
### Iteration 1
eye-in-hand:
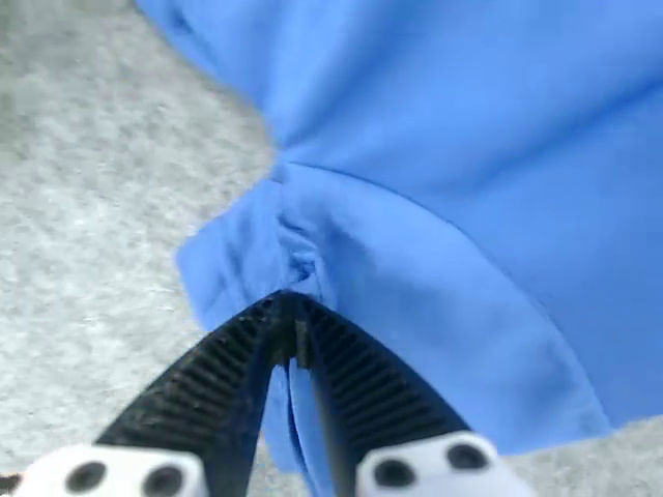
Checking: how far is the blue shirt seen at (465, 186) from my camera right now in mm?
129 mm

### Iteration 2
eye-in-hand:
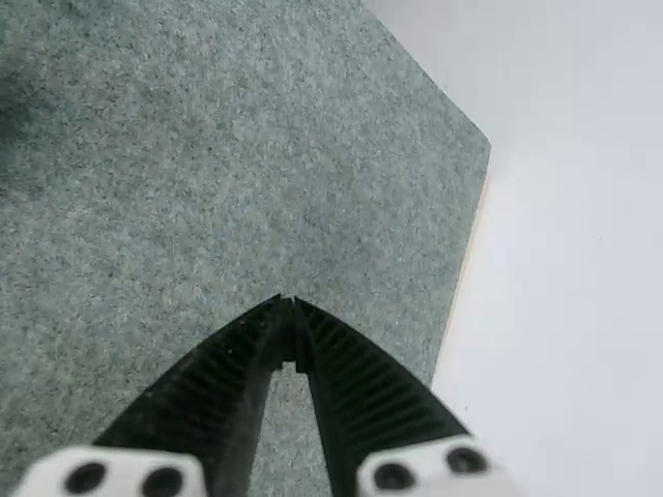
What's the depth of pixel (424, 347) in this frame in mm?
425 mm
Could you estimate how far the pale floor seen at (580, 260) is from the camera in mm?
387 mm
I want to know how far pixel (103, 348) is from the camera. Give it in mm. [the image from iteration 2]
270 mm
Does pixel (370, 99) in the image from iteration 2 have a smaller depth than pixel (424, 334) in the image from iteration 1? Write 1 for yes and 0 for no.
0
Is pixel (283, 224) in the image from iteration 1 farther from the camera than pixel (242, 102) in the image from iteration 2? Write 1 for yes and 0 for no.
0
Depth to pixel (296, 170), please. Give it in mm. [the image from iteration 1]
127 mm
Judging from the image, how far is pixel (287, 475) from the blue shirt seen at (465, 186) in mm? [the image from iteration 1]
131 mm
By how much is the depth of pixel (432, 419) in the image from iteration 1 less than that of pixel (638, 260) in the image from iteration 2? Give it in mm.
274 mm
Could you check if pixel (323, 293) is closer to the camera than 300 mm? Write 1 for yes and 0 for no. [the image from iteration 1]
1
